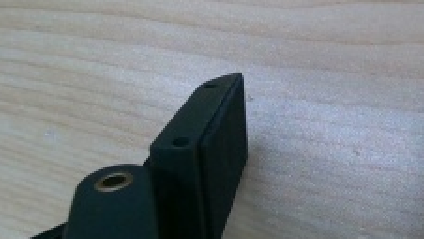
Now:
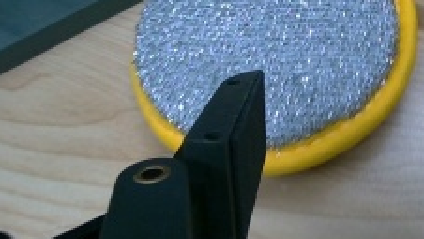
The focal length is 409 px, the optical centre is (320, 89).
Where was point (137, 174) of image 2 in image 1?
on the gripper
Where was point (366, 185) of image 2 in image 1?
out of view
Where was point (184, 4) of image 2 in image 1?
out of view
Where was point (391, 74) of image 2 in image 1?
out of view
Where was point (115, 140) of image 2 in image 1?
out of view
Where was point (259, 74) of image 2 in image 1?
on the gripper
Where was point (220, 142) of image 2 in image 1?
on the gripper
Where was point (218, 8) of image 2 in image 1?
out of view
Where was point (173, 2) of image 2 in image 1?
out of view
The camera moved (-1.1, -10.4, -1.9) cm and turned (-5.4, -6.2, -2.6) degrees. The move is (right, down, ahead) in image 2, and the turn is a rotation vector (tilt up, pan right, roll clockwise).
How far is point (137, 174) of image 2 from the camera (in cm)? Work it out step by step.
Match in image 1: it moves with the camera, so can't triangulate
Depth ≈ 6.8 cm
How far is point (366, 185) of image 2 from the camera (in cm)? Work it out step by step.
Match in image 1: out of view, so can't triangulate
Depth ≈ 16.1 cm
